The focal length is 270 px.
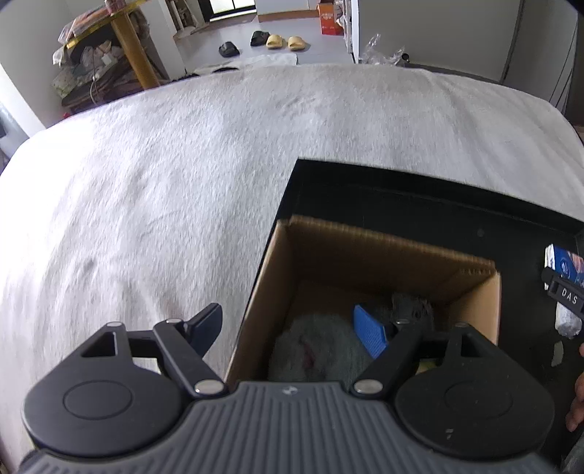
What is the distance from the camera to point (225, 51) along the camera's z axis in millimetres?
1441

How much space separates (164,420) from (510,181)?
16.60 inches

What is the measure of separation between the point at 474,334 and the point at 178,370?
101 mm

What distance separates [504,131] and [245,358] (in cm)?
48.9

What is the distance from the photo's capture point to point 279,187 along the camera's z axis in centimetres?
31.3

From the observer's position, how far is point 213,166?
0.349 metres

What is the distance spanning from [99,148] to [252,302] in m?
0.541

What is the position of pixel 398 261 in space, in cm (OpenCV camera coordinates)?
(7.0, 1.2, 16.4)

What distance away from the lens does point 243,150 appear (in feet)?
1.158

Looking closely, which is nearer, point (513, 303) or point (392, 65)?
point (513, 303)

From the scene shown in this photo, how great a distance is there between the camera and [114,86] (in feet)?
2.959

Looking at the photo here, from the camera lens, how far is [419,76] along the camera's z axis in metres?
0.404

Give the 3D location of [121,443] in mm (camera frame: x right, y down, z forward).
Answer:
(-34, 41, 35)

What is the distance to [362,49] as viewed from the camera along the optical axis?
3.504ft

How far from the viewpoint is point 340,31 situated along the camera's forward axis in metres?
1.403

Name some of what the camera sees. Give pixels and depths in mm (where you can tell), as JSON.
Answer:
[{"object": "tissue pack", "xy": [564, 263]}, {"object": "white fluffy cover", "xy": [183, 182], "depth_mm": 344}, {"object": "cardboard box", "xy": [365, 255], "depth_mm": 170}]

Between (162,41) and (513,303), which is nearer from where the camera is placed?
(513,303)

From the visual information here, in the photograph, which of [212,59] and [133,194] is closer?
[133,194]
